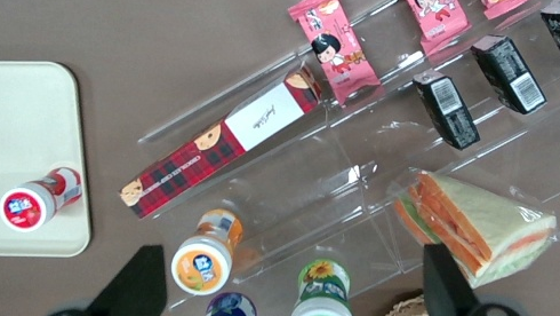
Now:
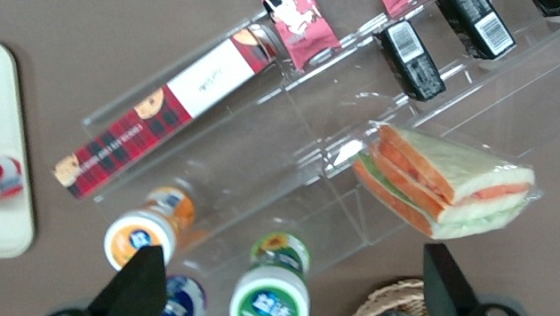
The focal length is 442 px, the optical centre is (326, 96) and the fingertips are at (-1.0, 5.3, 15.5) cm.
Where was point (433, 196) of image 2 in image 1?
[471, 251]
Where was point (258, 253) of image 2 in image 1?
[306, 279]
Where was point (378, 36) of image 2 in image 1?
[420, 86]
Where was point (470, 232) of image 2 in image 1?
[499, 277]
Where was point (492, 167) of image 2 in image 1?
[521, 222]
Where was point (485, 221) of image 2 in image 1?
[512, 267]
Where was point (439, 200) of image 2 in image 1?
[477, 256]
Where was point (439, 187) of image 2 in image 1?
[477, 243]
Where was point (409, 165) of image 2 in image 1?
[449, 217]
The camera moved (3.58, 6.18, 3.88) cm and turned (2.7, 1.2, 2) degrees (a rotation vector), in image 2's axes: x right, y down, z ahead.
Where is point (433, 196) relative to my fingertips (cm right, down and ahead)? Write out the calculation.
Match in image 1: (471, 251)
Lens distortion: small
With the camera's turn undone = (471, 251) rotated by (-2.7, -1.2, -2) degrees = (469, 269)
Shift in y = 269 - 196 = 73 px
Pixels from centre = 269 - 96 = 173 px
Depth = (focal length · move down - pixels from centre · move ahead) / shift = (442 · 6.18 - 173 · 3.88) / 73 = (2731.56 - 671.24) / 73 = 2060.32 / 73 = 28.2 cm
Right of the camera = (x - centre x) · depth / focal length = (433 - 326) · 28.2 / 442 = 6.8 cm
Down from the camera = (y - centre y) · depth / focal length = (196 - 96) · 28.2 / 442 = 6.4 cm
Offset = (right, down, depth) - fingertips = (6.8, 6.4, 28.2) - (-1.0, 5.3, 15.5) = (7.8, 1.1, 12.7) cm
Between the fingers? no
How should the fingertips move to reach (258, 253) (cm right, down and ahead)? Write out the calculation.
Match in image 1: (306, 279)
Lens distortion: small
With the camera's turn undone = (306, 279) rotated by (-2.7, -1.2, -2) degrees = (303, 305)
Shift in y = 305 - 253 = 52 px
Pixels from centre = 305 - 96 = 209 px
Depth = (focal length · move down - pixels from centre · move ahead) / shift = (442 · 6.18 - 209 · 3.88) / 52 = (2731.56 - 810.92) / 52 = 1920.64 / 52 = 36.9 cm
Right of the camera = (x - centre x) · depth / focal length = (258 - 326) · 36.9 / 442 = -5.7 cm
Down from the camera = (y - centre y) · depth / focal length = (253 - 96) · 36.9 / 442 = 13.1 cm
Offset = (right, down, depth) - fingertips = (-5.7, 13.1, 36.9) - (-1.0, 5.3, 15.5) = (-4.7, 7.8, 21.4) cm
Between the fingers? no
